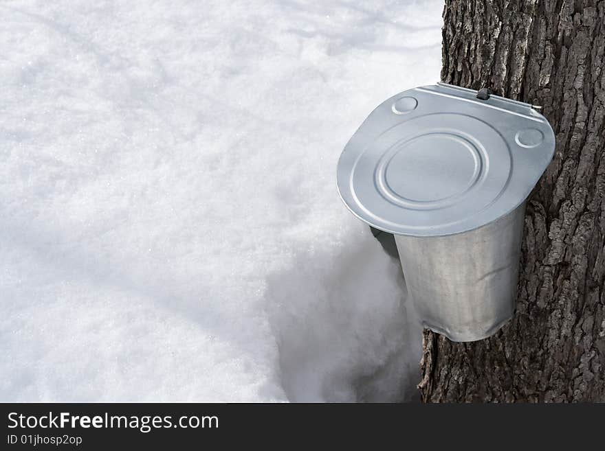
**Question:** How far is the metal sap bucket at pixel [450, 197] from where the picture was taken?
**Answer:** 1.27 m

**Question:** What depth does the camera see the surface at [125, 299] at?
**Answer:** 1.62 m

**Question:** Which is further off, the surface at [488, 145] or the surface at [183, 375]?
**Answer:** The surface at [183, 375]

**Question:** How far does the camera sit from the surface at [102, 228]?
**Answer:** 1.74 m

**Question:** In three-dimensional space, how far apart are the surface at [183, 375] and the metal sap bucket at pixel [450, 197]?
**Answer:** 0.52 m

